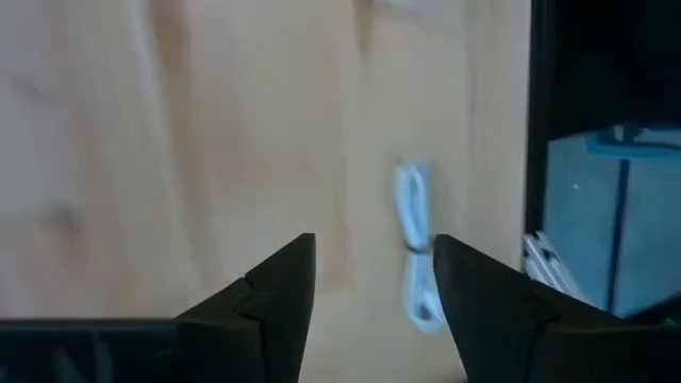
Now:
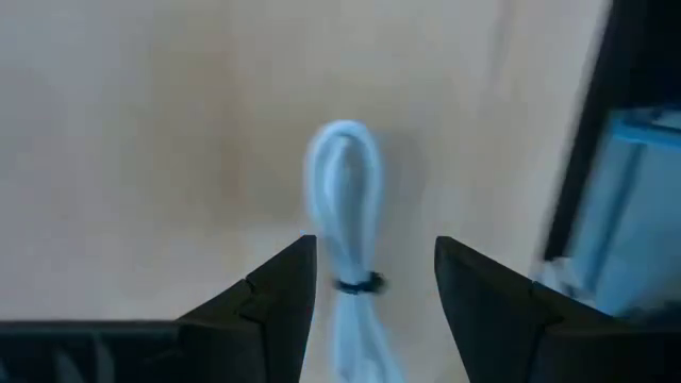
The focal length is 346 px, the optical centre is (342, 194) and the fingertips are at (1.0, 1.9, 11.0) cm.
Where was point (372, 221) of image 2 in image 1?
[424, 215]
